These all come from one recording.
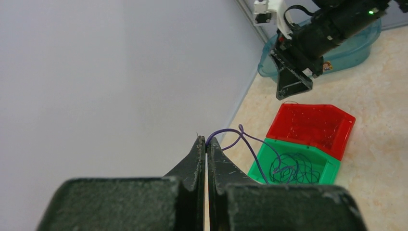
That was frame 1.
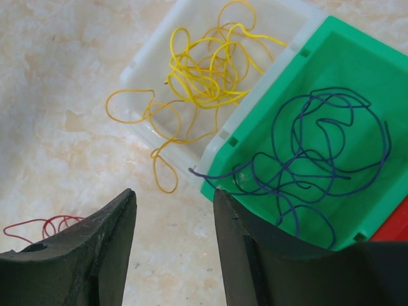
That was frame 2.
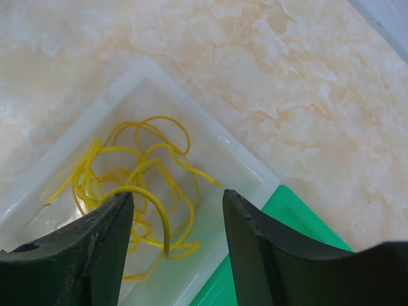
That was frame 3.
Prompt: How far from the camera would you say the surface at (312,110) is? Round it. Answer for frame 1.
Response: Looks like 22 inches.

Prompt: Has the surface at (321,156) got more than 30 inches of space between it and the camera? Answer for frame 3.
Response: No.

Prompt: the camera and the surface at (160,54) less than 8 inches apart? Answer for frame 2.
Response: No.

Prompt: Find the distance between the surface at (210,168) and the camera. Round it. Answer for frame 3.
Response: Depth: 8 inches.

